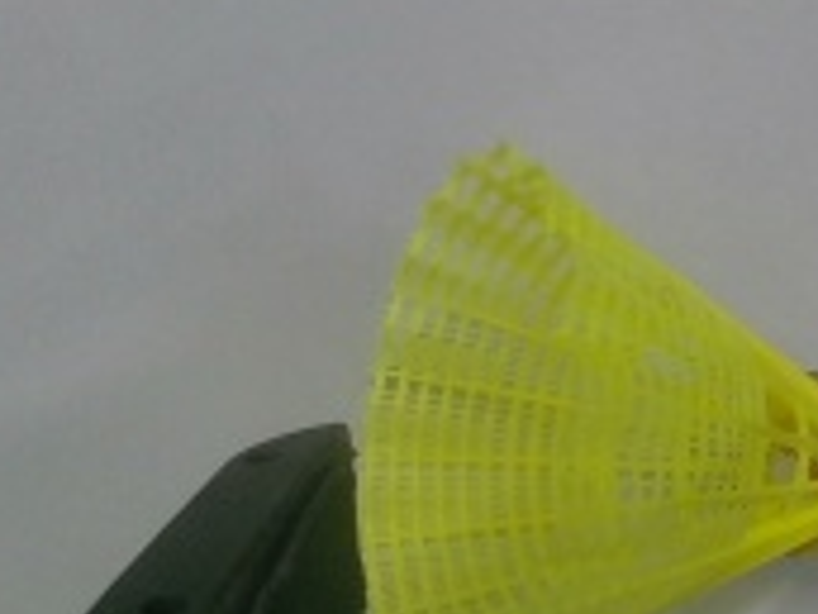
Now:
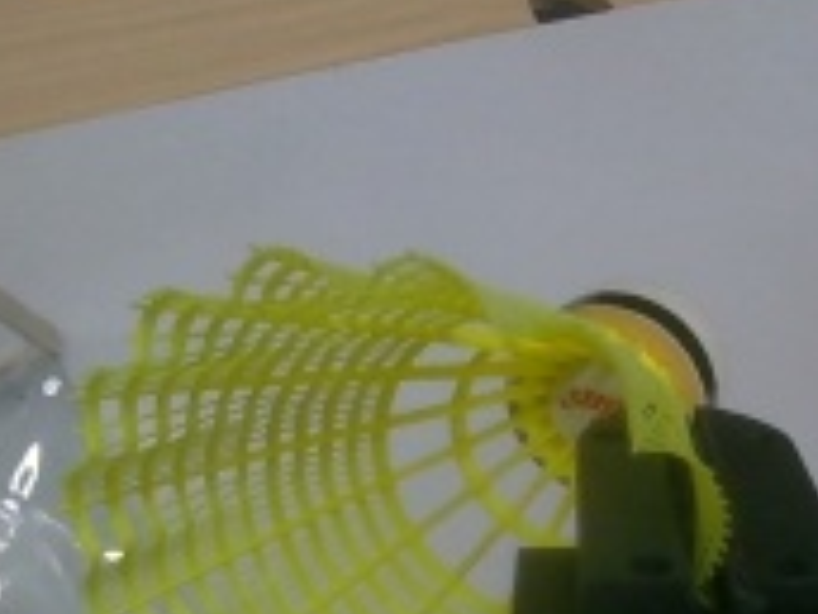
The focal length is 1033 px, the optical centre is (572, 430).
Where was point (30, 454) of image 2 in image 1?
out of view
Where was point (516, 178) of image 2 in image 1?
out of view
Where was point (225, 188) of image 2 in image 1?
out of view
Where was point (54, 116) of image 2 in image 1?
out of view
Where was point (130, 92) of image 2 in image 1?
out of view
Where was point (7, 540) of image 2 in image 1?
out of view
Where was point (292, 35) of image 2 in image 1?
out of view
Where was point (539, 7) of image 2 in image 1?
out of view
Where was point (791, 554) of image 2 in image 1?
on the gripper
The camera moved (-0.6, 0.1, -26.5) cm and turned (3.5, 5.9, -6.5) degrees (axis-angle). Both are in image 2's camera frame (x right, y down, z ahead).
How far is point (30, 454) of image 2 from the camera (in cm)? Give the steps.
In image 1: out of view, so can't triangulate
Depth by eye ≈ 34.7 cm
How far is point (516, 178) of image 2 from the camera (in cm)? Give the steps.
In image 1: out of view, so can't triangulate
Depth by eye ≈ 46.6 cm
